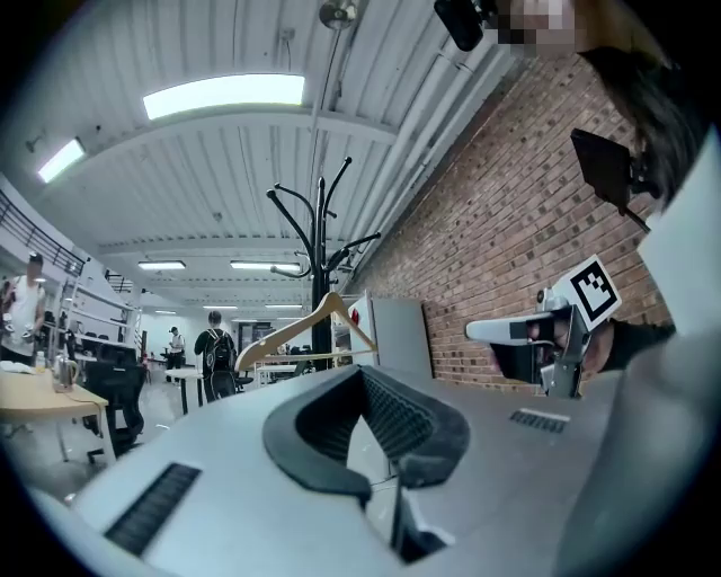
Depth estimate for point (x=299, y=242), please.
2.793 metres

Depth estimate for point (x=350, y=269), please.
3.296 metres

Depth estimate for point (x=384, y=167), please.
1.333 metres

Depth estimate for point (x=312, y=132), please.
1.144 metres

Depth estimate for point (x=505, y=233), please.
0.824 metres

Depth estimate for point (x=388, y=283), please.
2.229 metres

